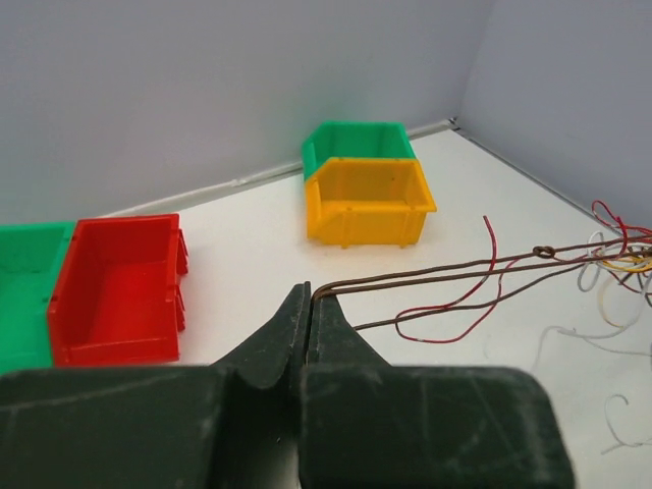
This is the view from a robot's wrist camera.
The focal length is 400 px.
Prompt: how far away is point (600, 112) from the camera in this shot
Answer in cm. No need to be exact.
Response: 68

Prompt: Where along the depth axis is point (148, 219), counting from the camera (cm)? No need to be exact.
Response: 49

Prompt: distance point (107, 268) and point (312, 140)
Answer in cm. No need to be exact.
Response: 39

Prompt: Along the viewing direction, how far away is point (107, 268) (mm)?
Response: 514

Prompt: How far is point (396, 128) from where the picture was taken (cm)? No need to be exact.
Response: 70

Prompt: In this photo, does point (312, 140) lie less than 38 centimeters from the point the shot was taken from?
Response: no

